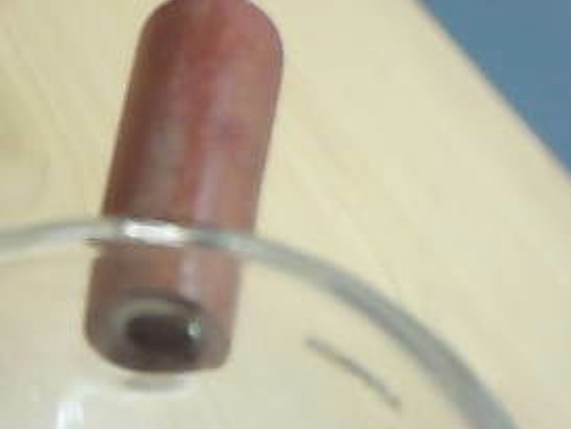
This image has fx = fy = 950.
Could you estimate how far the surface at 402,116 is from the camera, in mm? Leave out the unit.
627
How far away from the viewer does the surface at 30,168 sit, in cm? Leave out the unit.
44.9
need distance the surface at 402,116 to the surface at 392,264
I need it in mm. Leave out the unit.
140
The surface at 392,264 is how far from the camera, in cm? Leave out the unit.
52.4
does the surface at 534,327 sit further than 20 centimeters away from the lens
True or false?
true
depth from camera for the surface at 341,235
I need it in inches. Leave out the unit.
20.5
